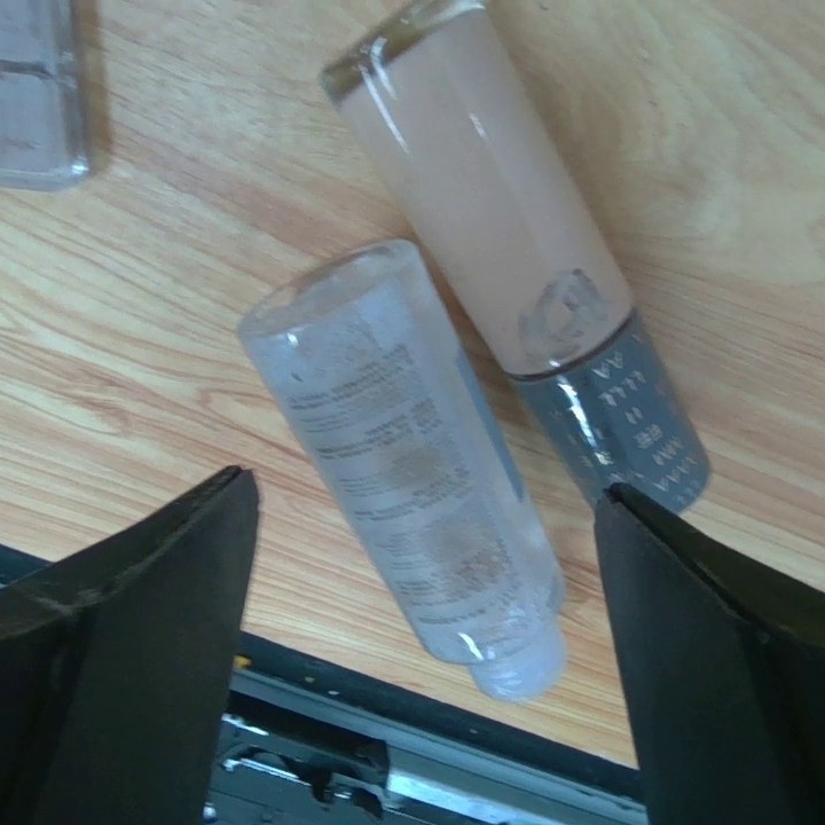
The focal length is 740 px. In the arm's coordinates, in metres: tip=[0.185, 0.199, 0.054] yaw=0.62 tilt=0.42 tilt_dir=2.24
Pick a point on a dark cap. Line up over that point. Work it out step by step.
Dark cap: pixel (615, 416)
Spot straight below the gripper: (429, 482)
Gap right in the image ≈ 0.039 m
Gap up in the image ≈ 0.012 m
Image right, in the arm's axes = (cos(yaw), sin(yaw)) = (cos(0.62), sin(0.62)) = (0.814, 0.581)
Image up, in the arm's axes = (-sin(yaw), cos(yaw)) = (-0.581, 0.814)
Move = gap right · image right + gap up · image up = 0.039 · (0.814, 0.581) + 0.012 · (-0.581, 0.814) = (0.025, 0.032) m
New position = tip + move = (0.185, 0.199) + (0.025, 0.032) = (0.210, 0.231) m
Distance to move = √(0.025² + 0.032²) = 0.041 m
Lined up to begin with (within 0.02 m)? 0.041 ≥ 0.02, so no
